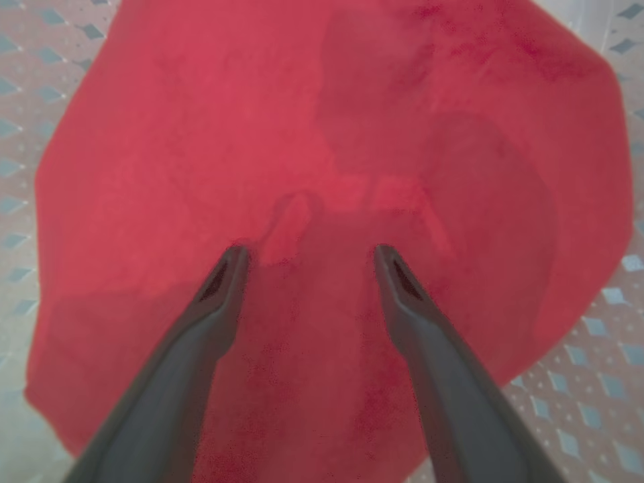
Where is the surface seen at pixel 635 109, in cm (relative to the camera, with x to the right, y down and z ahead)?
(10.3, -4.3, 10.2)

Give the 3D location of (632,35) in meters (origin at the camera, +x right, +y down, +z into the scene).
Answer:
(0.105, -0.069, 0.102)

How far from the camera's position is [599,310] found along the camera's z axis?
107 millimetres

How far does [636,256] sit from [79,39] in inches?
8.06

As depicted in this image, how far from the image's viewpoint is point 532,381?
12.1 centimetres

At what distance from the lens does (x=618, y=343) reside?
9.9cm

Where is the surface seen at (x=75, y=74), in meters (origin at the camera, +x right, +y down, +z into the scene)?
(-0.093, -0.063, 0.118)

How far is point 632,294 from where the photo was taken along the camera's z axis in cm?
9.9

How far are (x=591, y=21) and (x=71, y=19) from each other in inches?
7.44

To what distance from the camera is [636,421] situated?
8.8 centimetres

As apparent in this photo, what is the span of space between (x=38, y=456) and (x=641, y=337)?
187 millimetres

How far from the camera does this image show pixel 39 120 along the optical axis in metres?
0.113

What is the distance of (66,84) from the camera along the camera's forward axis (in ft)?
0.382

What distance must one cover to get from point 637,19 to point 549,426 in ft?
0.460

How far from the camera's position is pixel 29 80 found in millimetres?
106

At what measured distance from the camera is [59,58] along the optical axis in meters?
0.112
